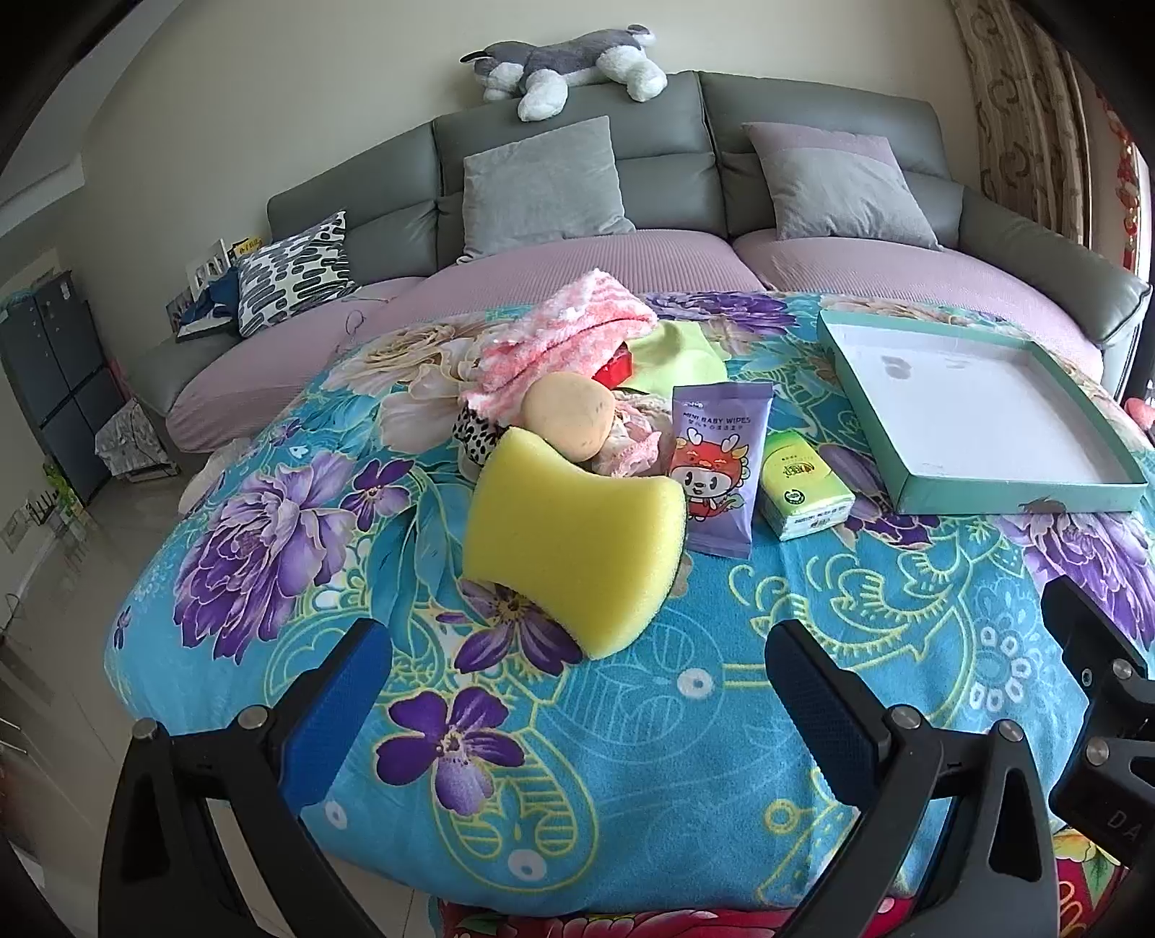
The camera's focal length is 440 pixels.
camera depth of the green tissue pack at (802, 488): 8 inches.
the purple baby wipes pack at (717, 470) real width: 2 inches.
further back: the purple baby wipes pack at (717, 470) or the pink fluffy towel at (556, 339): The pink fluffy towel.
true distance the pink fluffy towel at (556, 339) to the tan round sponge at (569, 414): 3 inches.
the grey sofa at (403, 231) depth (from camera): 42 inches.
